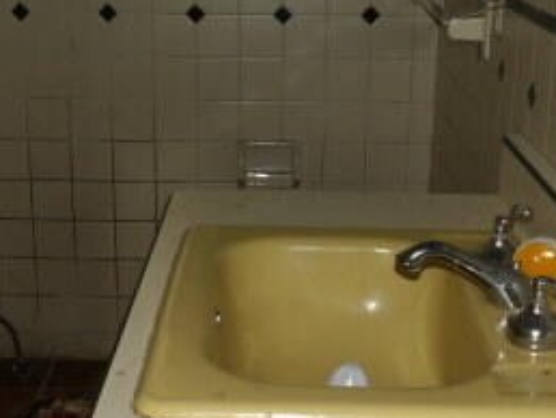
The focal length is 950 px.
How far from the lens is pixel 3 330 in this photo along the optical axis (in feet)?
9.27

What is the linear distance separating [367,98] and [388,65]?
11cm

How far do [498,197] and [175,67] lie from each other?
1.21 m

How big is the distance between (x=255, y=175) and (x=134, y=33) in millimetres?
508

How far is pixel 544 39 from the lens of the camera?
1400mm

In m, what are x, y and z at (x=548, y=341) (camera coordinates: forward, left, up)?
(1.07, -0.30, -0.15)

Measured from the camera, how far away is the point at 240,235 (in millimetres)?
1415

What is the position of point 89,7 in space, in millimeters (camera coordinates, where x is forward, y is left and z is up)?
(2540, 507, 542)

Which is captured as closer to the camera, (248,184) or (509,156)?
(509,156)

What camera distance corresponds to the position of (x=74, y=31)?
2557 millimetres

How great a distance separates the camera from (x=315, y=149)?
8.76 feet

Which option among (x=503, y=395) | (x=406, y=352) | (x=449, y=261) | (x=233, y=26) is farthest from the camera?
(x=233, y=26)

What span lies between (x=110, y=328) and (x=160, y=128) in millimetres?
635

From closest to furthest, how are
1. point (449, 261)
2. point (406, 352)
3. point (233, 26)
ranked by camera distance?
1. point (449, 261)
2. point (406, 352)
3. point (233, 26)

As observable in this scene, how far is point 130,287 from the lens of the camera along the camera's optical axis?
2789 millimetres

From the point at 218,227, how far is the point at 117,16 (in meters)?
1.27

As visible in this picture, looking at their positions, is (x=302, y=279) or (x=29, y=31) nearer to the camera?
(x=302, y=279)

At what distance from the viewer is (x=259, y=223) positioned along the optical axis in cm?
148

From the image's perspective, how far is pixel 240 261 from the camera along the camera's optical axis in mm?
1386

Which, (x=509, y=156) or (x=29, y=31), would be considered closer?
(x=509, y=156)

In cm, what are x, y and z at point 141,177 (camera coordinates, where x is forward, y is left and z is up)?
(268, 39, 9)

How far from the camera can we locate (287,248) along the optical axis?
1406 millimetres

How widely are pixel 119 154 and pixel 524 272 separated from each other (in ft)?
5.58
